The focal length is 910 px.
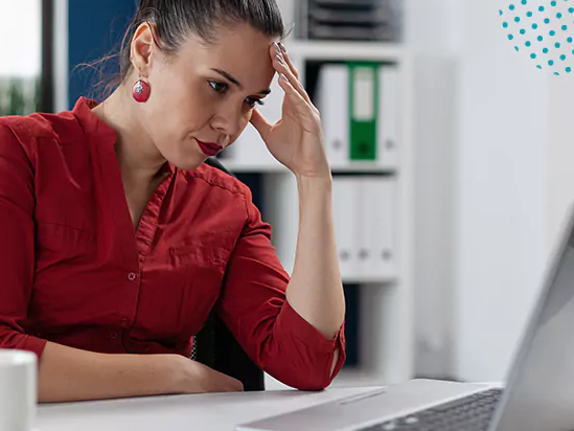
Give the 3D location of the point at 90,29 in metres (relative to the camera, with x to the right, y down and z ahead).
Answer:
(-0.67, -0.64, 3.07)

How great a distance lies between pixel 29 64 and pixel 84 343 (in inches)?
84.1

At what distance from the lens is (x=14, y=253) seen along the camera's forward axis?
1164 millimetres

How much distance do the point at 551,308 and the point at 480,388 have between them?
0.40 meters

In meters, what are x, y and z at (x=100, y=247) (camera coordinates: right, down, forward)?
(-0.26, 0.05, 1.28)

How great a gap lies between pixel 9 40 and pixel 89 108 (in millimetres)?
1968

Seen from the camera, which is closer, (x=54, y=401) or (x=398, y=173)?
(x=54, y=401)

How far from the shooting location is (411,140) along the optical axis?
2.90 m

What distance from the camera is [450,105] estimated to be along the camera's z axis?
3190 mm

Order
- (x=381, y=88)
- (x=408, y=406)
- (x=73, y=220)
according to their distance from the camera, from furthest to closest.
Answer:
1. (x=381, y=88)
2. (x=73, y=220)
3. (x=408, y=406)

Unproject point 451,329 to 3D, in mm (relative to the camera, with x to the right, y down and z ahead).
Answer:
(565, 392, 3191)

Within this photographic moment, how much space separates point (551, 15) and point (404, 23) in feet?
2.20

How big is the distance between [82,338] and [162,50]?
0.43 metres

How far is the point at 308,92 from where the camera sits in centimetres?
299

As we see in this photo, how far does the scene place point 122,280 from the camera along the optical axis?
1.28 metres

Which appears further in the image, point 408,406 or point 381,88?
point 381,88

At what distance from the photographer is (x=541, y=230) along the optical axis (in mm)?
2720

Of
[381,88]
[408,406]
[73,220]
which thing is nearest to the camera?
[408,406]

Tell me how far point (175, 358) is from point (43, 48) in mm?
2277

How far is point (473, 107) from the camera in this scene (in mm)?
3065

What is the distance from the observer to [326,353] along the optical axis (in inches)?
49.5

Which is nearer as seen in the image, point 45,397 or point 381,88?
point 45,397

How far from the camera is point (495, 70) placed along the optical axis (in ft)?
9.61
